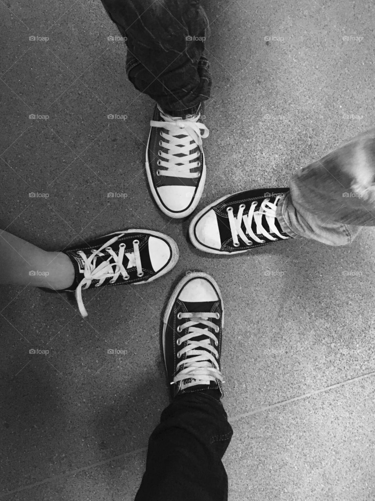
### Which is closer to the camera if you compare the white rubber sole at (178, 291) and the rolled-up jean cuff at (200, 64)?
The rolled-up jean cuff.

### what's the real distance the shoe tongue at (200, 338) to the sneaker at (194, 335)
Approximately 0.5 inches.

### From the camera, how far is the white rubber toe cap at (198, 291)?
Approximately 26.0 inches.

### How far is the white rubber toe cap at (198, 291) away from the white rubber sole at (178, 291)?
Approximately 1.3 inches.

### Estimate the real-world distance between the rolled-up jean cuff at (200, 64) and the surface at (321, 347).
Approximately 20.0 inches.

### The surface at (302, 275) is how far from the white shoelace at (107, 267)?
Approximately 13.5 inches.

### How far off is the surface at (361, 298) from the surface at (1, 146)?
Approximately 27.2 inches.

